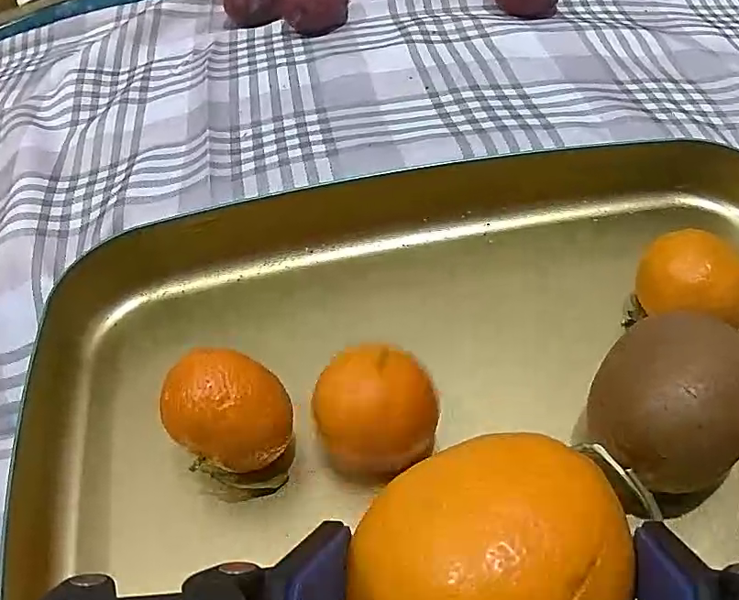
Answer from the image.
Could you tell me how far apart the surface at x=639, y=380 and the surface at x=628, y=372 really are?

0.005 m.

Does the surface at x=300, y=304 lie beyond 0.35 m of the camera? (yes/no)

No.

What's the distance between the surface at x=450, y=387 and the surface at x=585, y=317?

0.062 m.

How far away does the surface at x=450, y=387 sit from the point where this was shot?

0.242 m.

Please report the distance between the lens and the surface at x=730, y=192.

0.283 m.

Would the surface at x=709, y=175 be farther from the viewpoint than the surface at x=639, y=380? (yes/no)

Yes.

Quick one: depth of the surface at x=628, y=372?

0.193 m.

